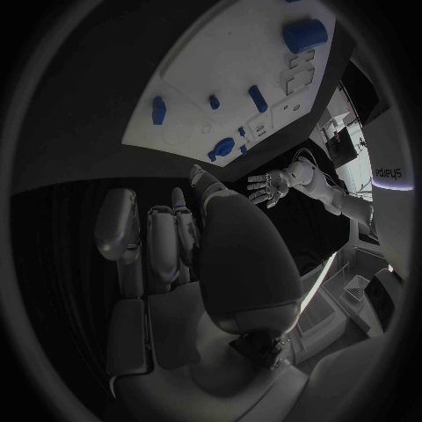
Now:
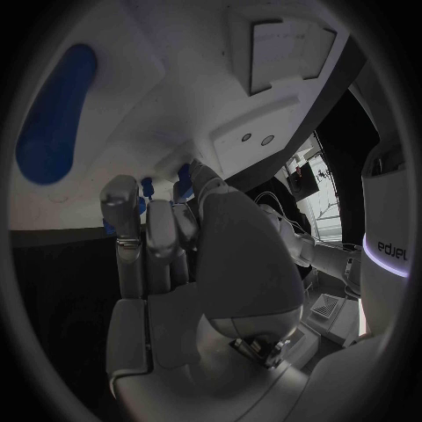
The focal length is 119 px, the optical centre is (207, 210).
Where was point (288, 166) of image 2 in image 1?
[327, 131]
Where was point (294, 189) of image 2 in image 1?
[332, 155]
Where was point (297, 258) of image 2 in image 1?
[330, 205]
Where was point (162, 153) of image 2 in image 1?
[252, 114]
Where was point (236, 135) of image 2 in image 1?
[281, 107]
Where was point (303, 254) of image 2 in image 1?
[335, 202]
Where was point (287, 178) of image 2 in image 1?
[325, 144]
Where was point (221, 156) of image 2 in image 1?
[274, 117]
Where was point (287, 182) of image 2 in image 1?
[326, 147]
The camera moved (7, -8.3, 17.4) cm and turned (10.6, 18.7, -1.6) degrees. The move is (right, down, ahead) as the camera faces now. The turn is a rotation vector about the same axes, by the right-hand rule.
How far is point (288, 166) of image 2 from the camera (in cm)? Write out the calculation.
Match in image 1: (327, 131)
Lens distortion: too large to triangulate
Depth ≈ 141.5 cm
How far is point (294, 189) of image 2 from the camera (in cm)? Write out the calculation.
Match in image 1: (332, 155)
Lens distortion: too large to triangulate
Depth ≈ 141.5 cm
